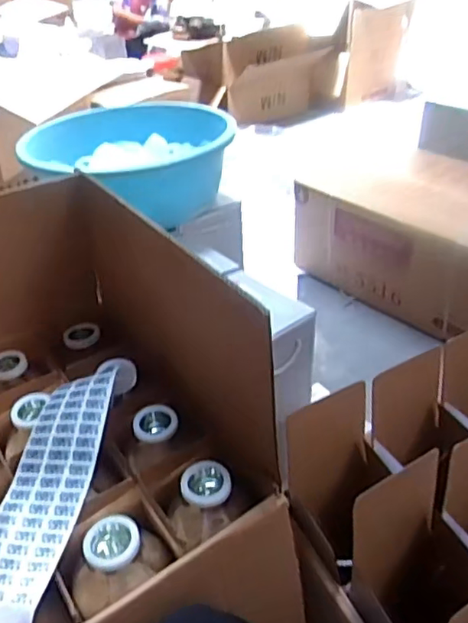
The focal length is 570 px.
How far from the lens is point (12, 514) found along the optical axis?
638mm

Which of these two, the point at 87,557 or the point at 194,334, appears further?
the point at 194,334

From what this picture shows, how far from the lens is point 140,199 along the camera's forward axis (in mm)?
901

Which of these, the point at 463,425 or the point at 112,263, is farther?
the point at 463,425

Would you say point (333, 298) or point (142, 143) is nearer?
point (142, 143)

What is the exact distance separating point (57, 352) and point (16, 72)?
1870mm

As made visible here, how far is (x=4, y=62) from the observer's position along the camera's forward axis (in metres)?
2.393

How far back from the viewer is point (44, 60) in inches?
95.85

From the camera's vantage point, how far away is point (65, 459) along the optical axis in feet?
2.243

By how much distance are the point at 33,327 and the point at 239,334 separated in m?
0.343

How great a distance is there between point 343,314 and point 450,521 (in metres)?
1.221

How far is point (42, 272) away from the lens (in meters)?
0.876

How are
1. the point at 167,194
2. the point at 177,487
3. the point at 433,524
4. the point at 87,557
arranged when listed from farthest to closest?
the point at 167,194, the point at 433,524, the point at 177,487, the point at 87,557

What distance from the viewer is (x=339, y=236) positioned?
2031mm

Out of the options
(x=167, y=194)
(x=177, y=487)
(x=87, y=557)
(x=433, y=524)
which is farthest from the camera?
(x=167, y=194)

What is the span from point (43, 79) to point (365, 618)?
229.8 centimetres

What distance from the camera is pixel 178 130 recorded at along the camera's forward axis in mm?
1105

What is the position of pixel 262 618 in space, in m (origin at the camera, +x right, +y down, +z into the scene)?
(0.035, 0.375, 0.690)

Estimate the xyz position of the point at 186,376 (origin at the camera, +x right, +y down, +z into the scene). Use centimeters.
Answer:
(-7.3, 9.8, 86.1)

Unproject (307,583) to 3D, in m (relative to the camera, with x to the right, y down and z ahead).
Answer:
(0.103, 0.379, 0.784)

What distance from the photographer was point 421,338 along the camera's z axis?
6.991 ft

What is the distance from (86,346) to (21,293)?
132 mm

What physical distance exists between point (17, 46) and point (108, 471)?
228.4 centimetres
